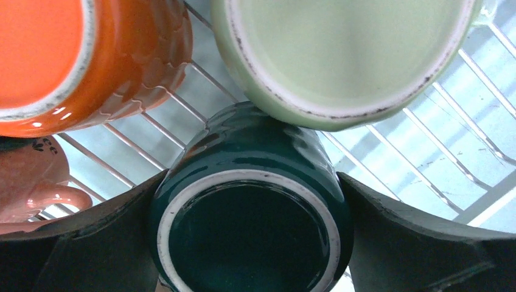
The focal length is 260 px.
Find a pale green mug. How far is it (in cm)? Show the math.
Position in the image: (341, 48)
Opposite edges: (226, 66), (447, 66)
Size in pixels = 447 - 226 = 221 px
Actual size ~ 6.8 cm
Depth = focal length * actual size / size in pixels = 260 * 6.8 / 221 = 8.0 cm
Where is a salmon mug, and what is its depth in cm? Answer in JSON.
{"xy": [30, 182], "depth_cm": 14.8}
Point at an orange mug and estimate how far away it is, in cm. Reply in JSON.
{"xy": [122, 61], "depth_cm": 8.5}
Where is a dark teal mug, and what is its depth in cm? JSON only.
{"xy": [249, 243], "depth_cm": 9.3}
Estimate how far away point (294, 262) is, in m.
0.095
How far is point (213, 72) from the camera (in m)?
0.205
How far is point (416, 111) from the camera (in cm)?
21.6
